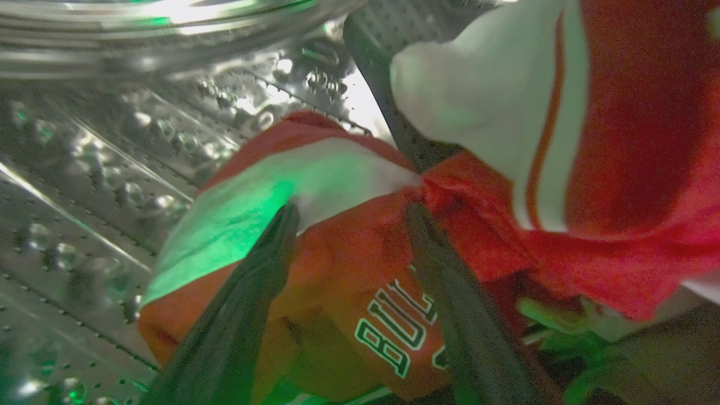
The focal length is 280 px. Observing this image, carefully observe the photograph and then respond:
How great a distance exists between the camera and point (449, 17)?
0.198 meters

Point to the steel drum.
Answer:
(112, 169)

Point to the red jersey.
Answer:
(349, 264)
